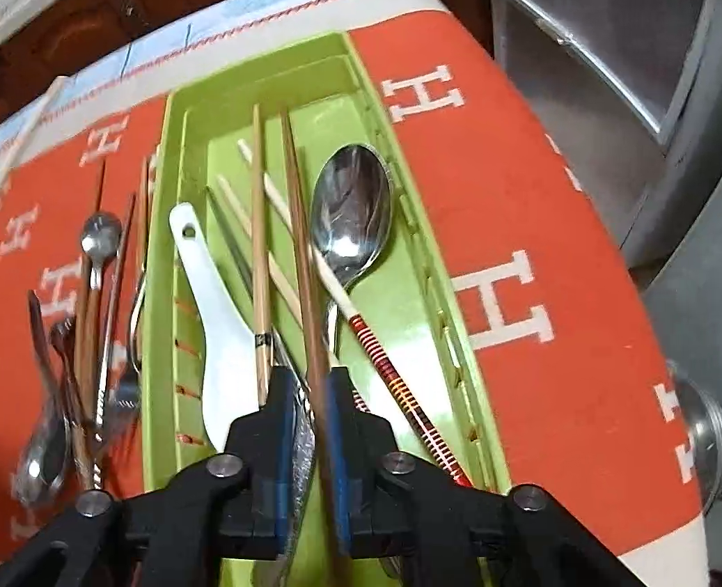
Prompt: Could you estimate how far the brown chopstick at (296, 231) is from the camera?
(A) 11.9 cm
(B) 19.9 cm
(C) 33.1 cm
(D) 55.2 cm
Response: B

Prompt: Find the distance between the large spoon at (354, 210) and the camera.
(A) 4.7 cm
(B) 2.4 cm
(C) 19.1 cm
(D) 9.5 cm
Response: C

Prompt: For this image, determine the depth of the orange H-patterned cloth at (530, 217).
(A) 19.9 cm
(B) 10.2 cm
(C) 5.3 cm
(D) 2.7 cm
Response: A

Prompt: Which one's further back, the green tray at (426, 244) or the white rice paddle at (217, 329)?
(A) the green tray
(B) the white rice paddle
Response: B

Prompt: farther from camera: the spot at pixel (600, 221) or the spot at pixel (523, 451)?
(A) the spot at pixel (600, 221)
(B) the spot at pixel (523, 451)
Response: A

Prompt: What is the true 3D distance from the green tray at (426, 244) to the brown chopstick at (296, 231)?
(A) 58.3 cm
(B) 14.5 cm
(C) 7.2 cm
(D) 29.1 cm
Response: C

